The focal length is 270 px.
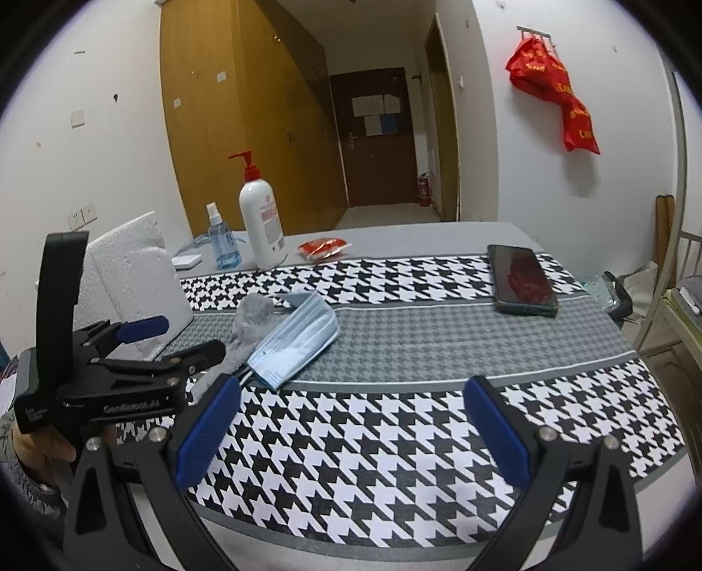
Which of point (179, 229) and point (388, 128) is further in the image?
point (388, 128)

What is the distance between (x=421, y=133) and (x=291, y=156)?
88.12 inches

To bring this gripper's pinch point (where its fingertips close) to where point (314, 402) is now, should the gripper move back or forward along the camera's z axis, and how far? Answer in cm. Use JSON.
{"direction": "forward", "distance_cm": 6.9}

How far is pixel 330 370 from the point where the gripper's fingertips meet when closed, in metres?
0.101

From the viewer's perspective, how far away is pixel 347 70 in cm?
271.7

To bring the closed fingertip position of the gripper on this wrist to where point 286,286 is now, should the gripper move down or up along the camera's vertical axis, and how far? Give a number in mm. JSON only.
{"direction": "up", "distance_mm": 54}

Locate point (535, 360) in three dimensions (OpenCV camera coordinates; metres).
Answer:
(0.160, 0.054, 0.190)

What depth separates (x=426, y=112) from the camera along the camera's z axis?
2668 millimetres

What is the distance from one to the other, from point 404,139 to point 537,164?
2731 millimetres

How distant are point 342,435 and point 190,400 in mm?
150

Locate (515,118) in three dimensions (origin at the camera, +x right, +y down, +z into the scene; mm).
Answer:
(756, -830, 855)

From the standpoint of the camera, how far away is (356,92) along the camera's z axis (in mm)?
2896

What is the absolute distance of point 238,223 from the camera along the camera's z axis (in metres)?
1.495

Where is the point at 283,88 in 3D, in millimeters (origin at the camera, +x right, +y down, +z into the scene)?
(-525, -1625, 1562)

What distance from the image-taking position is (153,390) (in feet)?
0.353

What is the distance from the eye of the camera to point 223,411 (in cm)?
8.9

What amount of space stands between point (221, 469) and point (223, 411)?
0.110 metres

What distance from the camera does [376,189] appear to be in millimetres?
3664

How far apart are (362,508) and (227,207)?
5.485 feet

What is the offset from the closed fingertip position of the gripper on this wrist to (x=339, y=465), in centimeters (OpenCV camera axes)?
(-0.9, 7.1, 2.1)

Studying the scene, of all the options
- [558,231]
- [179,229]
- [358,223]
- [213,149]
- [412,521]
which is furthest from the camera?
[358,223]

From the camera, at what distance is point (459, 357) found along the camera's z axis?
0.214m

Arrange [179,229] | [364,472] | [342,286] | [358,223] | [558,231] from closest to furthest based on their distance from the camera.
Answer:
1. [364,472]
2. [342,286]
3. [558,231]
4. [179,229]
5. [358,223]

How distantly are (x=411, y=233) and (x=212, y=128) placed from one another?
1.432 metres

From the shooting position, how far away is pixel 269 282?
38.9 cm

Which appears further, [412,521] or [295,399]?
[295,399]

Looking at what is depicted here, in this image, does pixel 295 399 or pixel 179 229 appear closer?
pixel 295 399
